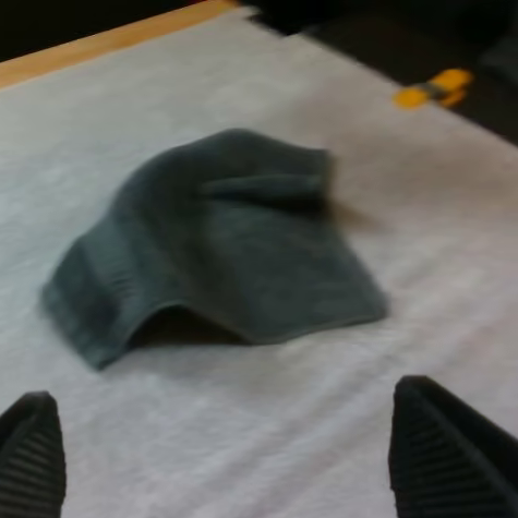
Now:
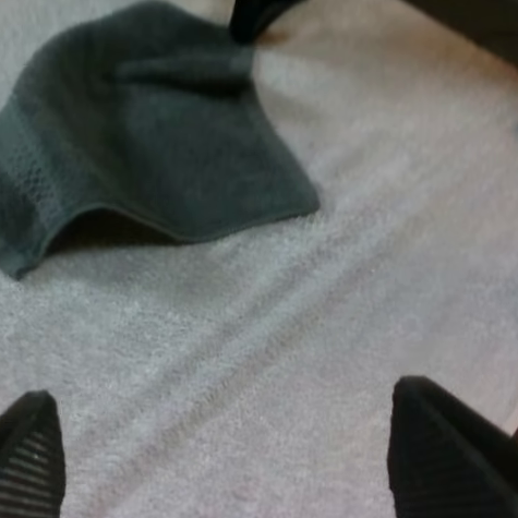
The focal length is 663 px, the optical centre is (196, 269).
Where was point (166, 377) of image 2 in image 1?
[229, 471]
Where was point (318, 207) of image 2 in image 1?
[387, 315]
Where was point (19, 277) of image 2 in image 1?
[100, 368]
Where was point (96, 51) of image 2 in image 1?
[183, 172]
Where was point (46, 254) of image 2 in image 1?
[127, 348]
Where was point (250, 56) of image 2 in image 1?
[324, 175]
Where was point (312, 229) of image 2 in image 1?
[380, 335]
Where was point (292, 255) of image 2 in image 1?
[360, 360]
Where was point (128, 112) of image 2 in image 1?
[208, 225]
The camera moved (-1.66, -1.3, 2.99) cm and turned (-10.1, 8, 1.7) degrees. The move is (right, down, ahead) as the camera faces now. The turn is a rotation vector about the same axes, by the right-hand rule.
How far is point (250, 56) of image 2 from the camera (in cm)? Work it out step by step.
Same point in image 1: (324, 175)
Lens distortion: small
Without the rotation = (324, 175) rotated by (10.1, -8, -1.7) degrees = (228, 51)
Shift in x = 228 - 250 = -22 px
Pixels from centre = 228 - 196 = 32 px
Depth = (focal length * move right - pixels from centre * move ahead) / shift = (663 * (-1.66) - 32 * 2.99) / (-22) = (-1100.58 - 95.68) / (-22) = -1196.26 / (-22) = 54.4 cm
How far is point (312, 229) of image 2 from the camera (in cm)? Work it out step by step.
Same point in image 1: (380, 335)
Lens distortion: small
Without the rotation = (380, 335) rotated by (10.1, -8, -1.7) degrees = (283, 213)
Shift in x = 283 - 312 = -29 px
Pixels from centre = 283 - 196 = 87 px
Depth = (focal length * move right - pixels from centre * move ahead) / shift = (663 * (-1.66) - 87 * 2.99) / (-29) = (-1100.58 - 260.13) / (-29) = -1360.71 / (-29) = 46.9 cm
